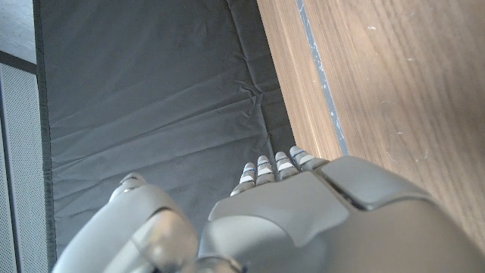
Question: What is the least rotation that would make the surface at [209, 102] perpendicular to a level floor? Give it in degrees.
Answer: 1

